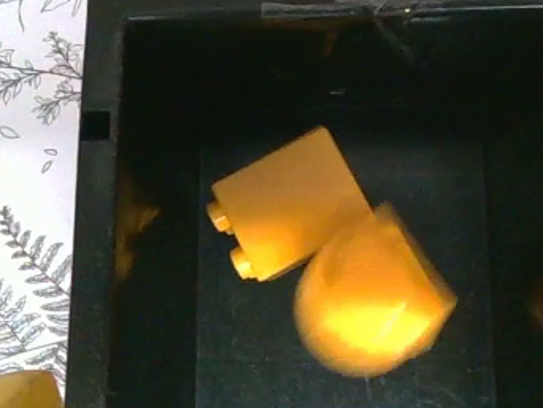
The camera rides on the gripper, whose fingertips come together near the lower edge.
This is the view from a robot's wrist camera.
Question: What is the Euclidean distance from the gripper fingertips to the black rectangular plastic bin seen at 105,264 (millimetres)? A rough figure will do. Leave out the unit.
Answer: 65

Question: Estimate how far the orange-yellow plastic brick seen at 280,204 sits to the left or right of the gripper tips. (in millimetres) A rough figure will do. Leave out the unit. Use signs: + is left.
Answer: 10

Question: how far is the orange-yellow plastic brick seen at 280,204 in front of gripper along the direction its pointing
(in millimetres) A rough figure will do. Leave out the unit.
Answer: 89

